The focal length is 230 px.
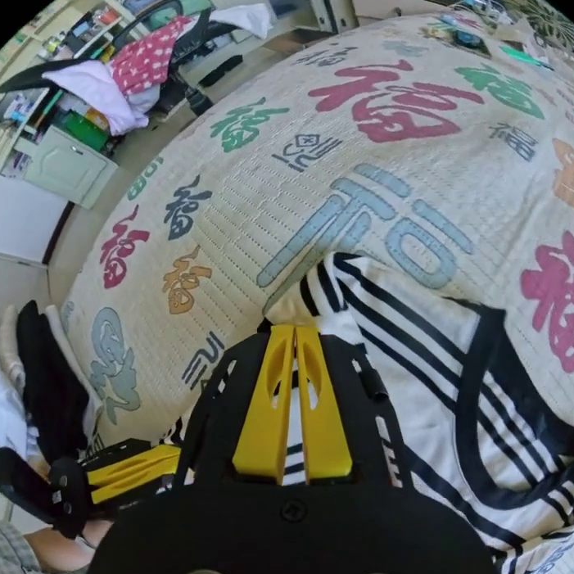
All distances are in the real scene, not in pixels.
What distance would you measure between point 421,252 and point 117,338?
1.206 ft

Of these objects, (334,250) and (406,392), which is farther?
(334,250)

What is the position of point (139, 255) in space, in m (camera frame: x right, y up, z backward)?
(-0.200, 0.050, -0.281)

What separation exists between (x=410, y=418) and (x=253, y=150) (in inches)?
12.63

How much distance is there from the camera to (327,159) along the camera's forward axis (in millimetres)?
220

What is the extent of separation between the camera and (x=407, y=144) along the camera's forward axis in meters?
0.198

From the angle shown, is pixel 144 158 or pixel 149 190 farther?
pixel 144 158

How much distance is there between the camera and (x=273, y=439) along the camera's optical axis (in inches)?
2.31

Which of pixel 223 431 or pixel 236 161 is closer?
pixel 223 431

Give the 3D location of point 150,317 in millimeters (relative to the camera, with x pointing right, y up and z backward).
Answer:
(-163, -30, -246)

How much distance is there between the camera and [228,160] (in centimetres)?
27.0

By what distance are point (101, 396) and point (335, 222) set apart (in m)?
0.399

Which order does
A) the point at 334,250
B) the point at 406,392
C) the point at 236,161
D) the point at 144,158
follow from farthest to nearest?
the point at 144,158 → the point at 236,161 → the point at 334,250 → the point at 406,392

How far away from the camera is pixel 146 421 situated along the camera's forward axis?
0.221 metres

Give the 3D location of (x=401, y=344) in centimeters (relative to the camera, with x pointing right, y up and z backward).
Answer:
(8.3, -3.9, -15.0)

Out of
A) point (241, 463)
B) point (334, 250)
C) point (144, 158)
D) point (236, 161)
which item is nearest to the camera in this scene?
point (241, 463)

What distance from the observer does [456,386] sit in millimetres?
127

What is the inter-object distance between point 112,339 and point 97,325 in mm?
53

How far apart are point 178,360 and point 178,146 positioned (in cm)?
34.0

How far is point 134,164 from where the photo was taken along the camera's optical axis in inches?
51.57

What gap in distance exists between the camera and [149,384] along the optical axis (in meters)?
0.228

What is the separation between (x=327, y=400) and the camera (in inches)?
2.81

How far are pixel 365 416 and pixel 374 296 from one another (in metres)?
0.110
